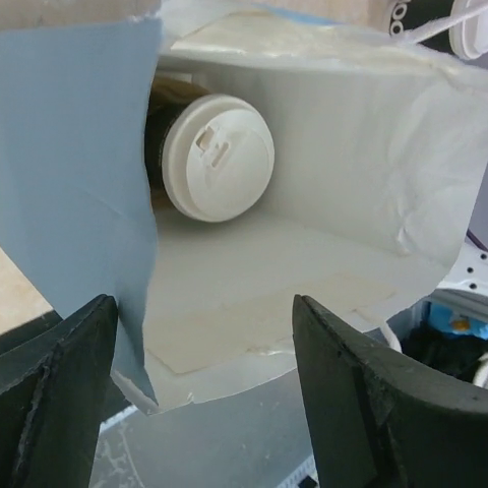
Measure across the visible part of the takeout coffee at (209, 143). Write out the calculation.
True size ≈ 8.6 cm
Endpoints: (209, 95), (209, 221)
Size in pixels = 221 − 95 = 126 px
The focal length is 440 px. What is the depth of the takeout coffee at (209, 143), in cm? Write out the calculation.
Depth = focal length × true size ÷ size in pixels = 440 × 8.6 ÷ 126 = 30.0 cm
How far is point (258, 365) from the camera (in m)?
0.184
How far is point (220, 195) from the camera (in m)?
0.313
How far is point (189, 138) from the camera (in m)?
0.284
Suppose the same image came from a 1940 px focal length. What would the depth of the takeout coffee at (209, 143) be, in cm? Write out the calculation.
Depth = focal length × true size ÷ size in pixels = 1940 × 8.6 ÷ 126 = 132.4 cm
